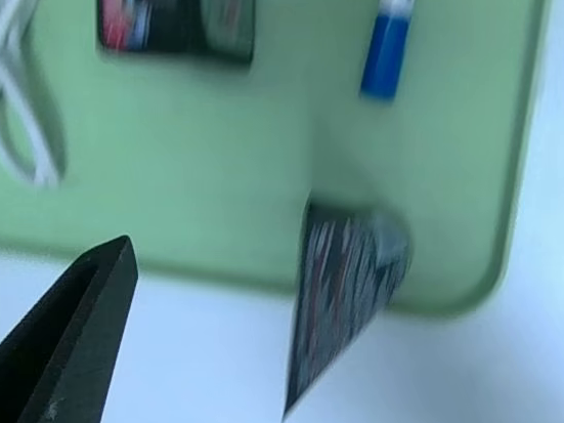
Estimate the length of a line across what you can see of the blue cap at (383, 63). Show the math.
Physical size ≈ 3.7 cm
Opposite edges: (376, 97), (394, 16)
Apparent size = sqrt((394 - 376)^2 + (97 - 16)^2) = 83 px
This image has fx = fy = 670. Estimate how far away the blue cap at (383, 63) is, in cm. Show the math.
Distance from the camera = focal length * physical size / apparent size = 670 * 3.7 / 83 = 29.9 cm
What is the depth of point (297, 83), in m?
0.34
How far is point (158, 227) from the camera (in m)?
0.37
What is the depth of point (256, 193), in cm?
35.2
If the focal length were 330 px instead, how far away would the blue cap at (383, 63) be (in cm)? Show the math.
Distance from the camera = focal length * physical size / apparent size = 330 * 3.7 / 83 = 14.7 cm
